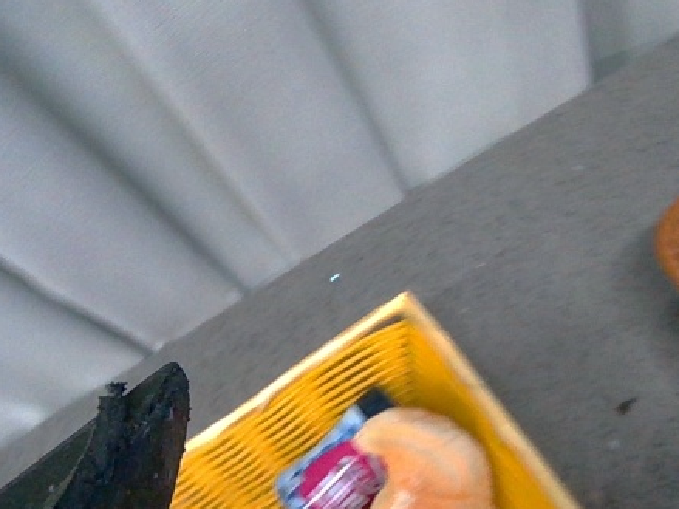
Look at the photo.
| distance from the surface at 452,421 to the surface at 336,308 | 14 cm |
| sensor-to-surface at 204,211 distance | 41 cm |
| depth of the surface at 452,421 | 31 cm |
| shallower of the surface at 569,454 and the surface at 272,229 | The surface at 569,454 |
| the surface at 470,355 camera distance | 37 cm |
